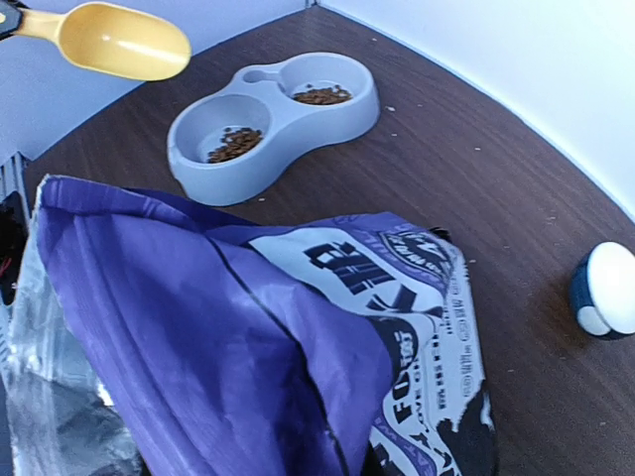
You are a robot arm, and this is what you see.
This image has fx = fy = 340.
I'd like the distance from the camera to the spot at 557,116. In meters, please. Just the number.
0.435
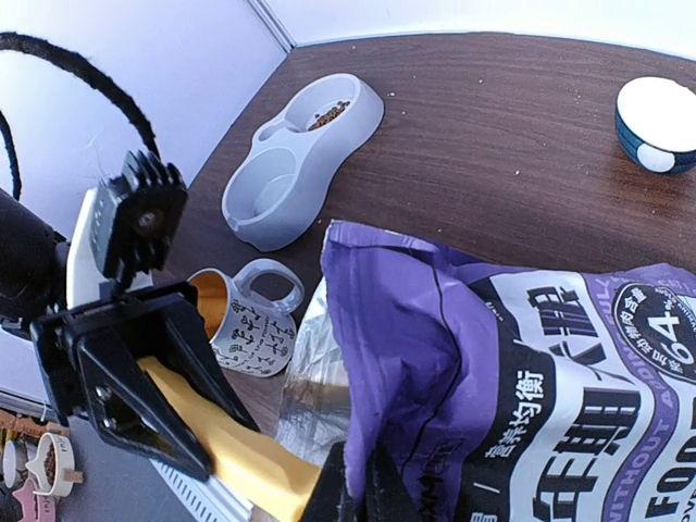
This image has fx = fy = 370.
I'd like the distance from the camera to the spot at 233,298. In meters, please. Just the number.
0.321
